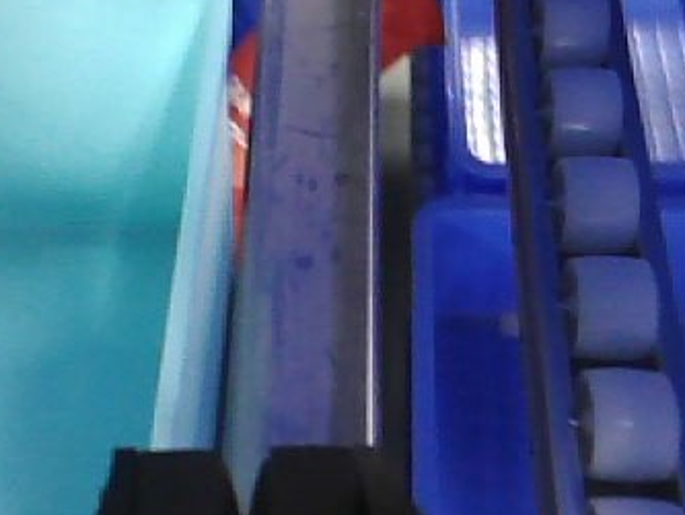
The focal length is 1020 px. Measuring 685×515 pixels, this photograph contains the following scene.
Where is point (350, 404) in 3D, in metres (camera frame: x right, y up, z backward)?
(0.002, -0.038, -0.264)

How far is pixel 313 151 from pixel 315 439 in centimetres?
9.6

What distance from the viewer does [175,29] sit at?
247 millimetres

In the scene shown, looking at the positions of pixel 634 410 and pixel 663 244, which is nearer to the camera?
pixel 634 410

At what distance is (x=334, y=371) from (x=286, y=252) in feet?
0.133

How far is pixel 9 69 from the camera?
259mm

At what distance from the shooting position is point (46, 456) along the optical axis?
0.276 metres

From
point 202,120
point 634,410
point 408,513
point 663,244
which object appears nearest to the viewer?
point 408,513

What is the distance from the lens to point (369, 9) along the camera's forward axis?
0.354 m

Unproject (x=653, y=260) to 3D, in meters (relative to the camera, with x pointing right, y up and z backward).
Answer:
(0.095, -0.001, -0.327)

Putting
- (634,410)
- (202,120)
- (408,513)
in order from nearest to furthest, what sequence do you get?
(408,513) → (202,120) → (634,410)

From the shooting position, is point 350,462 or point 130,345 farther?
point 130,345

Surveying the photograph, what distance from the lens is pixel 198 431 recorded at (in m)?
0.246

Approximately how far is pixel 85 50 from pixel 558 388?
16.5 cm

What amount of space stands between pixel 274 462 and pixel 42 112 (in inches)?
7.45

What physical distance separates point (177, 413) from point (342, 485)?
12.5 centimetres

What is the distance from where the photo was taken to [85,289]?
0.301 metres

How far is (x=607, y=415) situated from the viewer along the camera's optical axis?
29.0 centimetres

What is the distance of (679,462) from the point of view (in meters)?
0.290

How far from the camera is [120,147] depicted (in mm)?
281

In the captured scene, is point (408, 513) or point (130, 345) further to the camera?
point (130, 345)

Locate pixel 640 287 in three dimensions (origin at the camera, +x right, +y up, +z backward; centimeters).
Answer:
(8.8, -0.9, -31.4)

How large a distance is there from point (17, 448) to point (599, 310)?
0.173 metres
